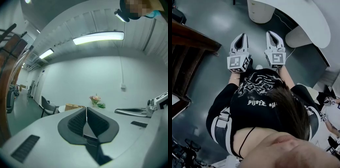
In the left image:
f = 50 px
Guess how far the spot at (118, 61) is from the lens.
around 43.1 inches
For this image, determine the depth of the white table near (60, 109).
around 26.8 inches
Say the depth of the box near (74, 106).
around 26.2 inches
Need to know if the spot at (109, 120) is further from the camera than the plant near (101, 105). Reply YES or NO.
NO
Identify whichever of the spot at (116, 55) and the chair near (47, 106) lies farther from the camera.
the spot at (116, 55)
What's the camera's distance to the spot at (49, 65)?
around 97.6 inches
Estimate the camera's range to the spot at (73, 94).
around 52.5 inches
